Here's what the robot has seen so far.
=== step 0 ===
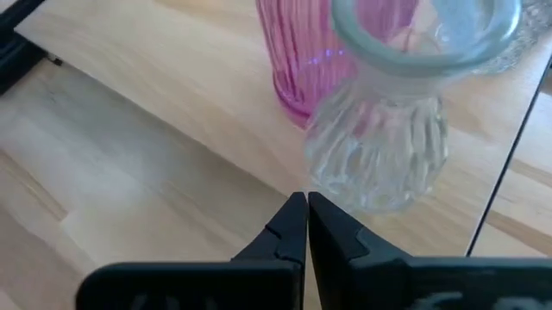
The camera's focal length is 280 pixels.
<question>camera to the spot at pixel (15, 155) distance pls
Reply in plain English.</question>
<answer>The camera is separated from the spot at pixel (15, 155) by 26.0 cm.</answer>
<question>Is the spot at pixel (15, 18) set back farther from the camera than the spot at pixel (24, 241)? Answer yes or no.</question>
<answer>yes</answer>
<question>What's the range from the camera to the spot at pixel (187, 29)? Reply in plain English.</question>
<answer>The range from the camera to the spot at pixel (187, 29) is 22.9 cm.</answer>
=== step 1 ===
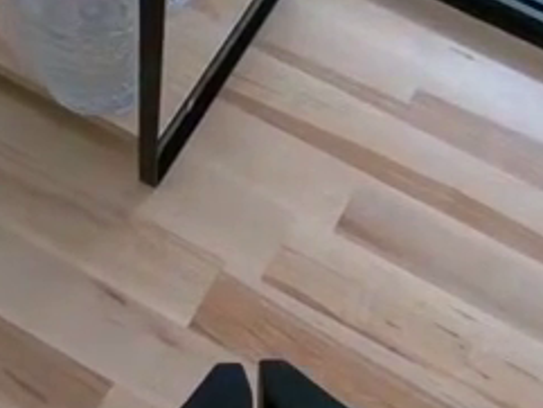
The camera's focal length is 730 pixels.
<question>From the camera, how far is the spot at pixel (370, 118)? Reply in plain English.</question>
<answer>The spot at pixel (370, 118) has a depth from the camera of 45.8 cm.</answer>
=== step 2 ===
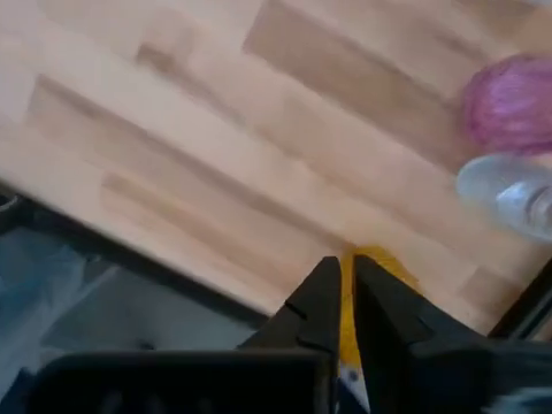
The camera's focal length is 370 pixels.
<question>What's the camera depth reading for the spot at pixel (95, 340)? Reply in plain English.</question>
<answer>Along the camera's viewing axis, the spot at pixel (95, 340) is 35.6 cm out.</answer>
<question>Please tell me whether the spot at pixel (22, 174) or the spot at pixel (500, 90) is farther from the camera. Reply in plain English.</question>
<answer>Between the spot at pixel (500, 90) and the spot at pixel (22, 174), the one that lies farther from the camera is the spot at pixel (22, 174).</answer>
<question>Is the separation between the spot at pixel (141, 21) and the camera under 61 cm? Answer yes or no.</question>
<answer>yes</answer>
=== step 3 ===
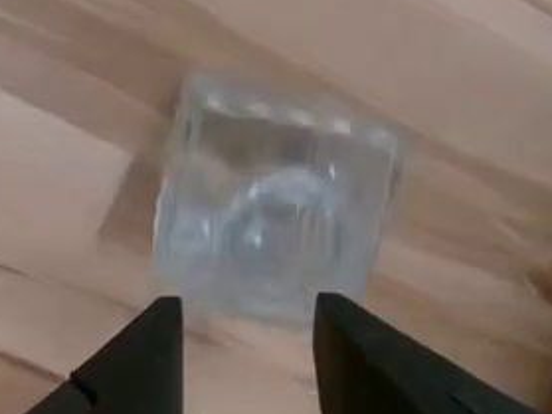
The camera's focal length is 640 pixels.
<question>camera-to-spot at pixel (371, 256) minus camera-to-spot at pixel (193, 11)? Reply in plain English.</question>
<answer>With the spot at pixel (193, 11) set to zero depth, the spot at pixel (371, 256) sits at 3.4 cm.</answer>
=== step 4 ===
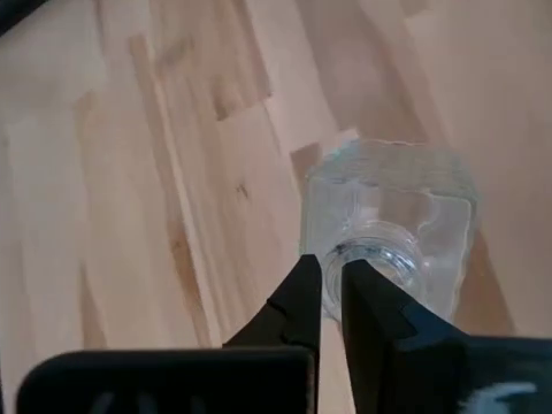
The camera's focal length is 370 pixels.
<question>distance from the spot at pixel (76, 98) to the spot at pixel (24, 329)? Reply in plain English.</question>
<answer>The spot at pixel (24, 329) lies at a distance from the spot at pixel (76, 98) of about 20.4 cm.</answer>
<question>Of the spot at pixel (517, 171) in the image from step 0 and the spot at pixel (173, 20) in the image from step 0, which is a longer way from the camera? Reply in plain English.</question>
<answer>Of the spot at pixel (517, 171) in the image from step 0 and the spot at pixel (173, 20) in the image from step 0, the one with the larger depth is the spot at pixel (173, 20) in the image from step 0.</answer>
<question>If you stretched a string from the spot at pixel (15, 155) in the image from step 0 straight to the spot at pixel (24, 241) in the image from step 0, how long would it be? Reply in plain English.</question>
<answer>The spot at pixel (24, 241) in the image from step 0 lies at a distance from the spot at pixel (15, 155) in the image from step 0 of about 8.9 cm.</answer>
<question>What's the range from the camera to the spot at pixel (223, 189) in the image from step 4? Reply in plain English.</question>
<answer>The image puts the spot at pixel (223, 189) in the image from step 4 at a depth of 25.1 cm.</answer>
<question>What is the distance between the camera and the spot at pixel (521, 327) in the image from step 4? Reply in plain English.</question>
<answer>The spot at pixel (521, 327) in the image from step 4 appears at a camera distance of 17.4 cm.</answer>
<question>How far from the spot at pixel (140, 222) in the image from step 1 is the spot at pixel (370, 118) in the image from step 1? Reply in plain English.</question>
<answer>The 3D distance between the spot at pixel (370, 118) in the image from step 1 and the spot at pixel (140, 222) in the image from step 1 comes to 15.5 cm.</answer>
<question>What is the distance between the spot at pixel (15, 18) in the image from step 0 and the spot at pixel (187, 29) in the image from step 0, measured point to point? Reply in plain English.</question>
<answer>The distance separating the spot at pixel (15, 18) in the image from step 0 and the spot at pixel (187, 29) in the image from step 0 is roughly 23.8 cm.</answer>
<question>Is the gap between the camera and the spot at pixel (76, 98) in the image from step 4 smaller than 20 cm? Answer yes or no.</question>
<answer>no</answer>
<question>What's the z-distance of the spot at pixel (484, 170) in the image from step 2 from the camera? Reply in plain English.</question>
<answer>In camera coordinates, the spot at pixel (484, 170) in the image from step 2 has a depth of 25.6 cm.</answer>
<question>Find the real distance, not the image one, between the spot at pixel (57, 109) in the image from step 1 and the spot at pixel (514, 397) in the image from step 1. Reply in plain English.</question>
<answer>As the crow flies, the spot at pixel (57, 109) in the image from step 1 to the spot at pixel (514, 397) in the image from step 1 is 30.2 cm.</answer>
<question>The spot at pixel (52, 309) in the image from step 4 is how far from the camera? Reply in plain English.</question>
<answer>The estimated depth of the spot at pixel (52, 309) in the image from step 4 from the camera is 31.6 cm.</answer>
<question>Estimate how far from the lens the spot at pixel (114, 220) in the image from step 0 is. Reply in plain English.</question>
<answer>The estimated depth of the spot at pixel (114, 220) in the image from step 0 from the camera is 22.0 cm.</answer>
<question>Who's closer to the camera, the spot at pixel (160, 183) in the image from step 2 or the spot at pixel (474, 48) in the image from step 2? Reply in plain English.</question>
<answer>Of the spot at pixel (160, 183) in the image from step 2 and the spot at pixel (474, 48) in the image from step 2, nearest the camera position is the spot at pixel (474, 48) in the image from step 2.</answer>
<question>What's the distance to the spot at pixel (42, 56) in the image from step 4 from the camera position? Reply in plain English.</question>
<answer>From the look of it, the spot at pixel (42, 56) in the image from step 4 is 34.5 cm from the camera.</answer>
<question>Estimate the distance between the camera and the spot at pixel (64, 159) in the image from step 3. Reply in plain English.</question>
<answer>From where the picture was taken, the spot at pixel (64, 159) in the image from step 3 is about 20.9 cm away.</answer>
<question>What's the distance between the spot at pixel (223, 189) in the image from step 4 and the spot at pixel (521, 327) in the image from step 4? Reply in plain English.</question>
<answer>A string stretched from the spot at pixel (223, 189) in the image from step 4 to the spot at pixel (521, 327) in the image from step 4 would measure 18.6 cm.</answer>
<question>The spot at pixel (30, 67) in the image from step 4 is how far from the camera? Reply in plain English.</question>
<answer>The spot at pixel (30, 67) in the image from step 4 lies at roughly 35.1 cm from the camera.</answer>
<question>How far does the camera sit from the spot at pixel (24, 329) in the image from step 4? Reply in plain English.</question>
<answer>The z-distance from the camera to the spot at pixel (24, 329) in the image from step 4 is 33.0 cm.</answer>
